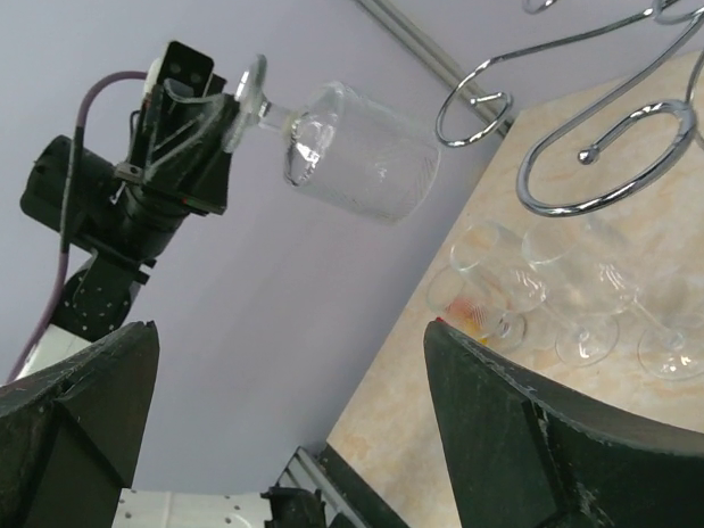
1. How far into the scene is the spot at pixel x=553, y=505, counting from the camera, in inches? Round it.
~3 in
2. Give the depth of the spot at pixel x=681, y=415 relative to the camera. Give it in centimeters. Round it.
~43 cm
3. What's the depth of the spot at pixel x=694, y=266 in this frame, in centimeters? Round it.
~50 cm
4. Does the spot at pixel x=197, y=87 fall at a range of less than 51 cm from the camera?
yes
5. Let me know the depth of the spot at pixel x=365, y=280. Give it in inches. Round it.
~36 in
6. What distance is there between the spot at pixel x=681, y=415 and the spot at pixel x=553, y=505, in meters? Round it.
~0.44 m
